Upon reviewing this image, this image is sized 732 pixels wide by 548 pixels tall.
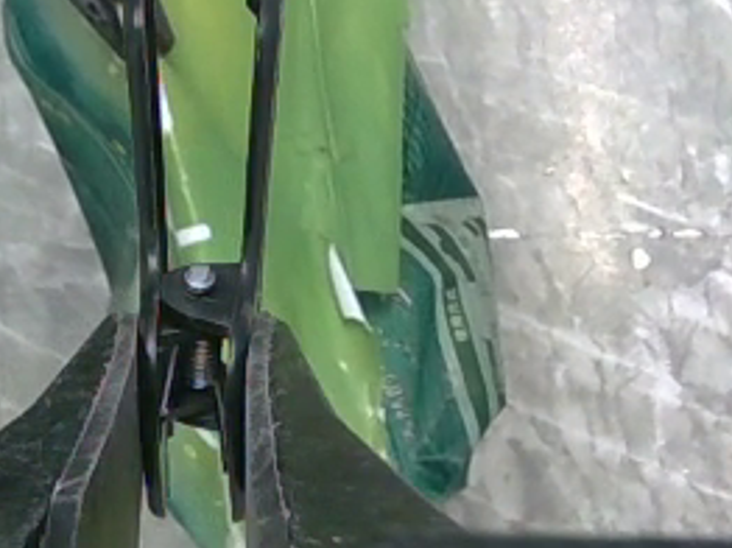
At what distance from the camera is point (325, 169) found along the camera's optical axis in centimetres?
27.7

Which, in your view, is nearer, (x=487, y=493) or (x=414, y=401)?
(x=414, y=401)

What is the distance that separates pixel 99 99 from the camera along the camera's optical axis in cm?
27.1

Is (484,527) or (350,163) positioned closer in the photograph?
(350,163)

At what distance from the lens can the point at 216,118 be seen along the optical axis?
0.234 meters

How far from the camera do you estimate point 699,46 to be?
0.406m

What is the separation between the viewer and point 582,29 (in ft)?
1.345

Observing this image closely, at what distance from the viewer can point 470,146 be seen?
1.333 feet

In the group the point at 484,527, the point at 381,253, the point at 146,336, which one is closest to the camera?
the point at 146,336

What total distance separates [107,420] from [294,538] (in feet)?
0.107

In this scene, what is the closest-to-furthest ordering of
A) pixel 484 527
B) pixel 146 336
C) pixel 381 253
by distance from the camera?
pixel 146 336 → pixel 381 253 → pixel 484 527

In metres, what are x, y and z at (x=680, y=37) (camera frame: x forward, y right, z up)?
(0.407, 0.112, 0.085)

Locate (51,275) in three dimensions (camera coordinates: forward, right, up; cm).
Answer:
(41.1, -12.0, -0.1)

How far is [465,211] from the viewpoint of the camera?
345mm

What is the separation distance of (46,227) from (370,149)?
17.7cm

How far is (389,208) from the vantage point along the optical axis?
0.950ft

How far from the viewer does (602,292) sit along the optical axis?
1.303ft

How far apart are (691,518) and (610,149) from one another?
0.129 metres

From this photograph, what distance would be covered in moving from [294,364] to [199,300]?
22 millimetres

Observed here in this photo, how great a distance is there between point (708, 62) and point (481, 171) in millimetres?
89

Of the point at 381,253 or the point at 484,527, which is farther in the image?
the point at 484,527

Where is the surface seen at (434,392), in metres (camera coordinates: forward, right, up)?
(0.298, 0.017, -0.031)
